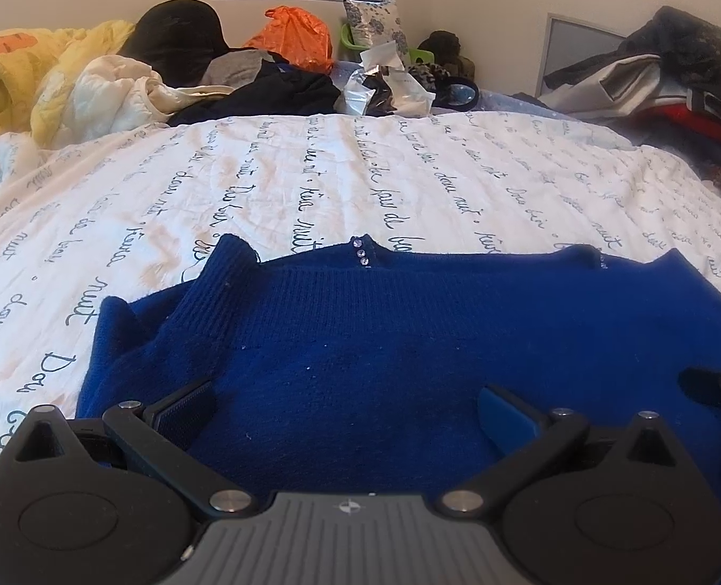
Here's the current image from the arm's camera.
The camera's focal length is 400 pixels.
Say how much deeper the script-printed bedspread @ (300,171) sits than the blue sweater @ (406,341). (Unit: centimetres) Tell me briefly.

About 19 cm further away.

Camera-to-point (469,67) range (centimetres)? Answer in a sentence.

That's 232 cm.

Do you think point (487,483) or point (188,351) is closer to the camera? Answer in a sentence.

It's point (487,483).

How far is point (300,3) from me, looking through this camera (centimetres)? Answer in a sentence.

It's about 178 cm away.

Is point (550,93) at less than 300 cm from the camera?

Yes

